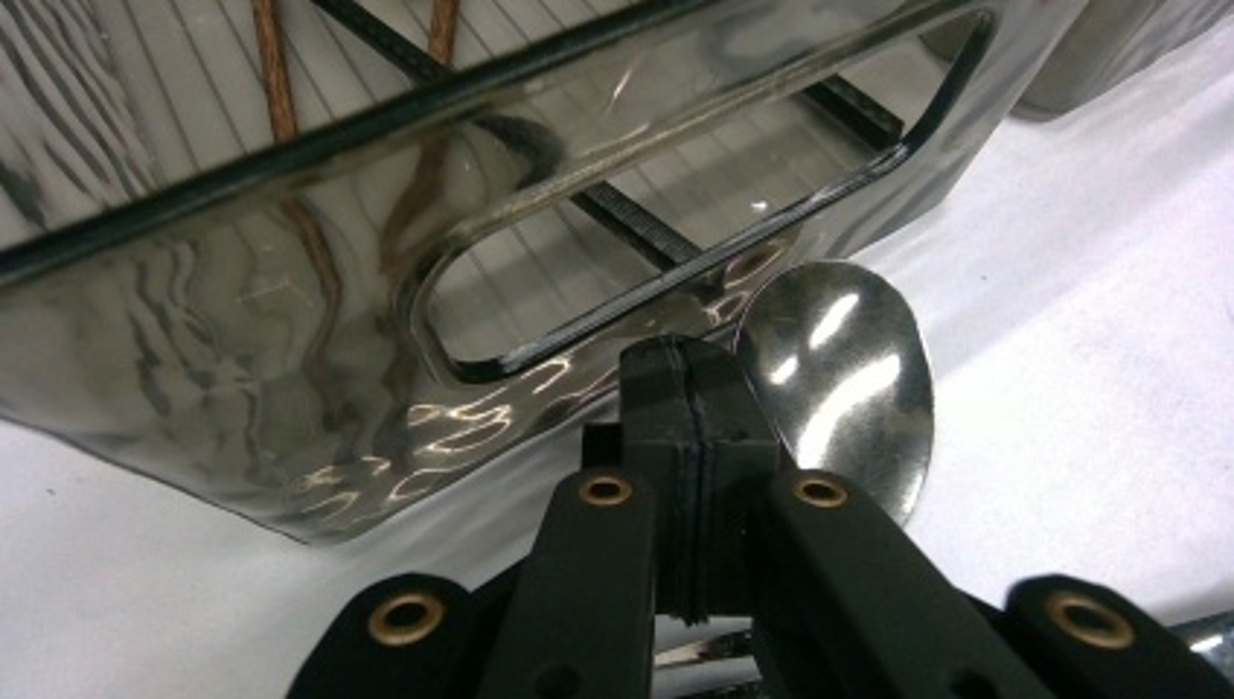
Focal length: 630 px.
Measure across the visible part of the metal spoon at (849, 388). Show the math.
Actual size ≈ 4.4 cm
Endpoints: (794, 268), (909, 516)
Size in pixels = sqrt((909 - 794)^2 + (516 - 268)^2) = 273 px
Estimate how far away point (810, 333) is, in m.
0.096
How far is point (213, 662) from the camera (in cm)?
9.8
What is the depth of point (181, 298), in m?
0.046
